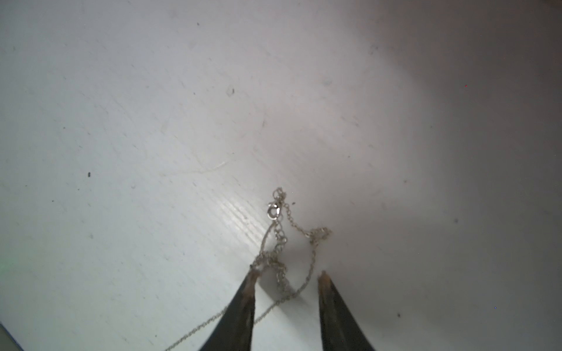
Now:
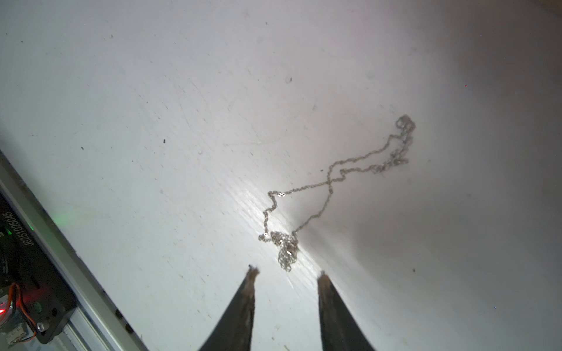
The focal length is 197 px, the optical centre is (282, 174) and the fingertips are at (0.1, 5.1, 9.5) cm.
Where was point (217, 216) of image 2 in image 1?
[161, 263]
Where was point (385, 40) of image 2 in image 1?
[339, 38]
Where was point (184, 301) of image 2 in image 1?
out of view
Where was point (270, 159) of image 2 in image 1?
[217, 190]
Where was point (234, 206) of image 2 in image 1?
[179, 250]
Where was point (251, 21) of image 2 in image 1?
[179, 22]
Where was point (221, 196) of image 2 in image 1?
[162, 238]
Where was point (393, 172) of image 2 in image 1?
[365, 197]
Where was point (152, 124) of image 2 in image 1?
[72, 154]
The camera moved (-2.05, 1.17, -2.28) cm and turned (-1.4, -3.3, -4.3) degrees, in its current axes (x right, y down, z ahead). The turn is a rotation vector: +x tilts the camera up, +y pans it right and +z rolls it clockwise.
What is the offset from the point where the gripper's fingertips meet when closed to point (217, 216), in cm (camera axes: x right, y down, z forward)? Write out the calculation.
Same point in image 1: (161, 263)
Lens distortion: small
Corrected for the turn = (161, 263) rotated by (1.4, 3.3, 4.3) degrees = (171, 246)
Disparity in x = 171 − 217 = -46 px
Pixels from centre = 171 − 282 = -111 px
Depth = (focal length × move right − pixels from centre × move ahead) ÷ disparity = (197 × (-2.05) − (-111) × (-2.28)) ÷ (-46) = (-403.85 − 253.08) ÷ (-46) = -656.93 ÷ (-46) = 14.3 cm
Right of the camera = (x − centre x) × depth ÷ focal length = (217 − 282) × 14.3 ÷ 197 = -4.7 cm
Down from the camera = (y − centre y) × depth ÷ focal length = (216 − 174) × 14.3 ÷ 197 = 3.0 cm
From the fingertips = (right, down, depth) − fingertips = (-4.7, 3.0, 14.3) − (0.1, 5.1, 9.5) = (-4.8, -2.1, 4.8) cm
Is that point where the fingertips would close? no
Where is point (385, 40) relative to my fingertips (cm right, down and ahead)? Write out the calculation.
Same point in image 1: (339, 38)
Lens distortion: small
Corrected for the turn = (339, 38) rotated by (1.4, 3.3, 4.3) degrees = (363, 33)
Disparity in x = 363 − 385 = -22 px
Pixels from centre = 363 − 282 = 81 px
Depth = (focal length × move right − pixels from centre × move ahead) ÷ disparity = (197 × (-2.05) − 81 × (-2.28)) ÷ (-22) = (-403.85 − (-184.68)) ÷ (-22) = -219.17 ÷ (-22) = 10.0 cm
Right of the camera ≈ 5.2 cm
Down from the camera ≈ -6.3 cm
From the fingertips = (right, down, depth) − fingertips = (5.2, -6.3, 10.0) − (0.1, 5.1, 9.5) = (5.1, -11.4, 0.5) cm
Is that point where the fingertips would close? no
